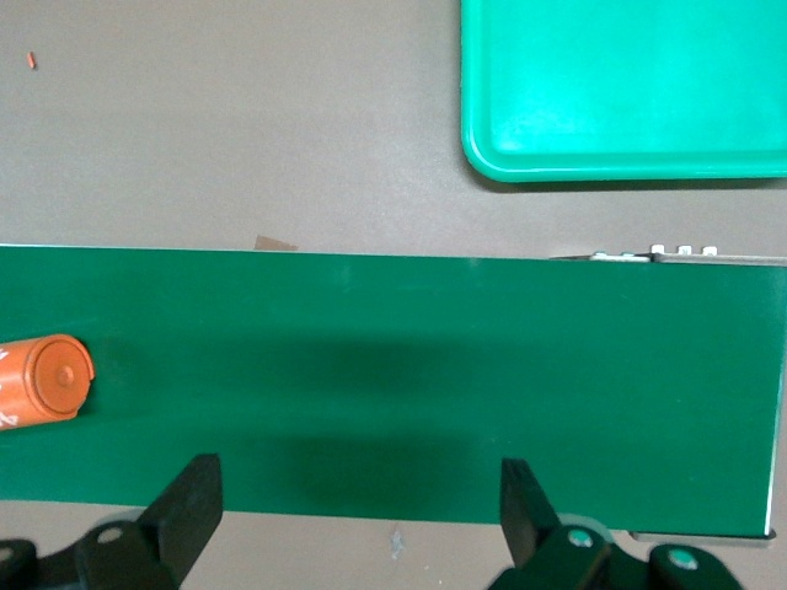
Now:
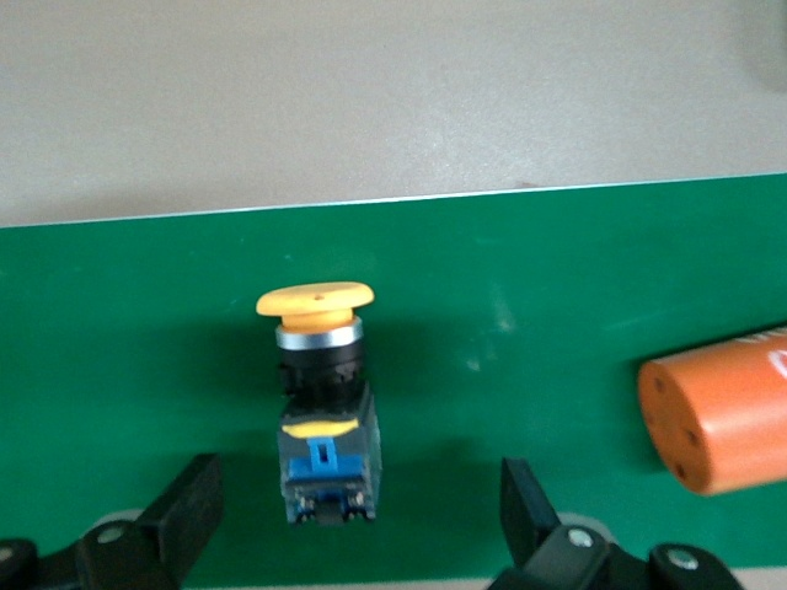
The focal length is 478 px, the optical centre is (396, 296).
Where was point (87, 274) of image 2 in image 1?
out of view
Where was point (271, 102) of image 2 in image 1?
[88, 162]
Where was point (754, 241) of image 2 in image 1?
[337, 298]
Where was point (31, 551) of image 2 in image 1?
on the gripper
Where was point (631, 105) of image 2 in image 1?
[342, 188]
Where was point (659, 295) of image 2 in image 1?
[276, 327]
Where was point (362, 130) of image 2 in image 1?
[151, 188]
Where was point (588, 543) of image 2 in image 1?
on the gripper
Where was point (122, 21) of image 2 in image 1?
out of view
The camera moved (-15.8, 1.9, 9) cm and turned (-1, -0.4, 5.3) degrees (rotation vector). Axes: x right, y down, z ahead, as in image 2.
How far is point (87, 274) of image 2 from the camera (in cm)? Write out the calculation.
In image 1: out of view, so can't triangulate
Depth by eye ≈ 17.5 cm
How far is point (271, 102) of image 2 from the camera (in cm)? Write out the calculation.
In image 1: (88, 162)
Lens distortion: small
Corrected for the turn = (88, 162) rotated by (1, 0.4, -5.3) degrees = (80, 183)
Shift in x = 80 - 271 = -191 px
Pixels from centre = 80 - 396 = -316 px
Depth = (focal length × move right - pixels from centre × move ahead) / shift = (478 × (-15.8) - (-316) × 9) / (-191) = (-7552.4 - (-2844)) / (-191) = -4708.4 / (-191) = 24.7 cm
